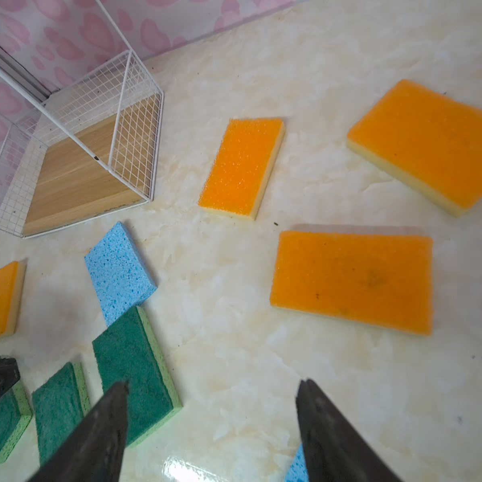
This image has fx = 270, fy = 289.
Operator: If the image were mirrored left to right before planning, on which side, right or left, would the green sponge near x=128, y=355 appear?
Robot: Right.
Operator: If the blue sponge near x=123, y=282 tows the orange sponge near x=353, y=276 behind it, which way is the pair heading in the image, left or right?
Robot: Left.
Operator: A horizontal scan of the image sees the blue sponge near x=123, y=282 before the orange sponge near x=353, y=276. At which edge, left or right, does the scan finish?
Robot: Right.
